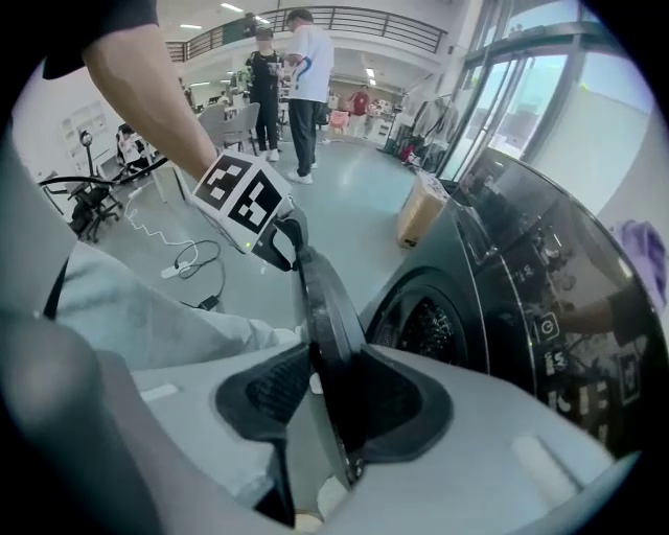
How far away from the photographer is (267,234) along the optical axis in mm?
226

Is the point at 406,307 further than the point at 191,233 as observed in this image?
No

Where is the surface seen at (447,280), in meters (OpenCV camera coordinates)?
(0.192, 0.024, 0.239)

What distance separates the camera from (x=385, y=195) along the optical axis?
173.1cm

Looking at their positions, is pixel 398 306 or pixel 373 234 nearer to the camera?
pixel 398 306

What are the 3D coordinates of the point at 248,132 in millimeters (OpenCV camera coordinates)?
(-907, -1396, 1220)

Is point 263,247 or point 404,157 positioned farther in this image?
point 404,157

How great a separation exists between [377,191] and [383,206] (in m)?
0.315

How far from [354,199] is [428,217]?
80.2 cm

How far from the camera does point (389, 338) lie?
46.5cm

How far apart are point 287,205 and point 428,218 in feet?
3.702

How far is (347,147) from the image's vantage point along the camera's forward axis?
2.719m

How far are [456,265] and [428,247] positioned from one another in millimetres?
114

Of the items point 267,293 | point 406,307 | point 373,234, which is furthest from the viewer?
point 373,234

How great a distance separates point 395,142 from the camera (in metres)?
3.016

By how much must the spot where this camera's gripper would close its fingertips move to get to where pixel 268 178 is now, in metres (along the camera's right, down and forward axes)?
(-0.063, -0.145, 0.038)

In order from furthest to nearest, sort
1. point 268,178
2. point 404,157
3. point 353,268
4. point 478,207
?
point 404,157 → point 353,268 → point 478,207 → point 268,178

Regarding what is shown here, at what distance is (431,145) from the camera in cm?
204.1

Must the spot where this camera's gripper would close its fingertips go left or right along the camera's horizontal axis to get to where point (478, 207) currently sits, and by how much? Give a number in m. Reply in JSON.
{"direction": "right", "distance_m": 0.238}

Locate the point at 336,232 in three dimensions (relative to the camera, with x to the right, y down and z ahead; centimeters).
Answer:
(0.1, -26.9, 122.5)

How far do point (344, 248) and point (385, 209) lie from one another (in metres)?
0.763

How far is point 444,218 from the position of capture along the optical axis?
11.44 inches

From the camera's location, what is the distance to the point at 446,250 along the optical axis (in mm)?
262

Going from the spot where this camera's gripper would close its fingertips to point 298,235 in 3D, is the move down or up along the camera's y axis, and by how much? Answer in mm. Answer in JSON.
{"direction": "up", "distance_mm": 109}

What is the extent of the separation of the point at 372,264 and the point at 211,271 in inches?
42.23

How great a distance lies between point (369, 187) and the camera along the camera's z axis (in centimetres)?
178.3

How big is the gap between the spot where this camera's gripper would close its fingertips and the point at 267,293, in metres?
0.842
